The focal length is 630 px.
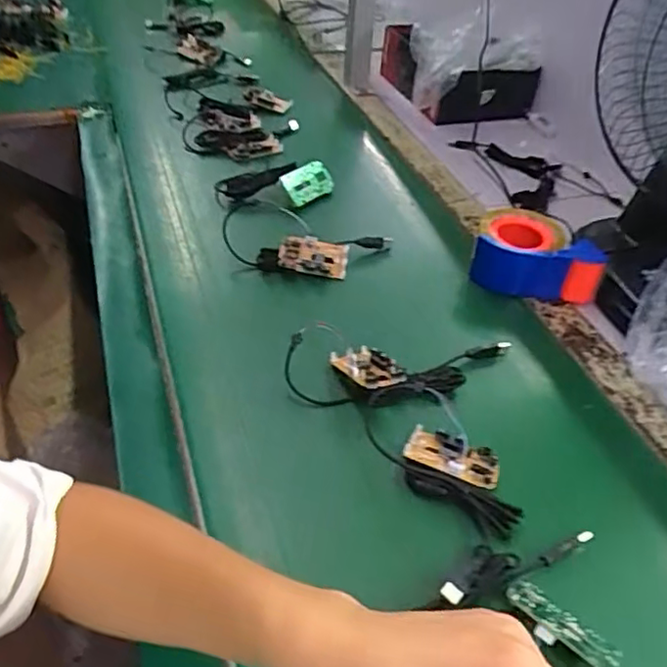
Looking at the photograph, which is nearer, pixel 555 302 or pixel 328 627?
pixel 328 627

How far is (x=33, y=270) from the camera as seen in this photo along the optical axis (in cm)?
156.7

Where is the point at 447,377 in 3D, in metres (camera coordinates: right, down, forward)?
(0.112, 0.044, 0.617)

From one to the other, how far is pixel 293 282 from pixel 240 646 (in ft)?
1.601

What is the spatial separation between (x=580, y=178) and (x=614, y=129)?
1.321 ft

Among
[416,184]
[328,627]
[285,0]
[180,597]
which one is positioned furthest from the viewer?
[285,0]

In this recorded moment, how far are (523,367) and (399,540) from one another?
23.4 centimetres

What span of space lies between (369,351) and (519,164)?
534 millimetres

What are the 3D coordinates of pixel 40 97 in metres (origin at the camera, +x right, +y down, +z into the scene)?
(-0.564, -0.455, 1.208)

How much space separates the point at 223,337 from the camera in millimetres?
752

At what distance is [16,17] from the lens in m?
1.530

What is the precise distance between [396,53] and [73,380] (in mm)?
963

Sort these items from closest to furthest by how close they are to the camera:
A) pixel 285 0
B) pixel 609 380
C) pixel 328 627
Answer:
pixel 328 627 → pixel 609 380 → pixel 285 0

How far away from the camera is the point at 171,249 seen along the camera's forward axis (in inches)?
31.58

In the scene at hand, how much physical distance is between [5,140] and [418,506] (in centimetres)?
105.0

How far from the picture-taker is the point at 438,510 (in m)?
0.527

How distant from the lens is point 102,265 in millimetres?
749

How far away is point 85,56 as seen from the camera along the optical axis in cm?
133.7

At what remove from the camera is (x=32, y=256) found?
1.595m

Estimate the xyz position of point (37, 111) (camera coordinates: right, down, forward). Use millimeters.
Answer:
(-541, -405, 1146)

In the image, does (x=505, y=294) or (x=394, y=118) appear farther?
(x=394, y=118)

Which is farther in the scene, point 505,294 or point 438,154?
point 438,154

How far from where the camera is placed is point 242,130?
3.479ft
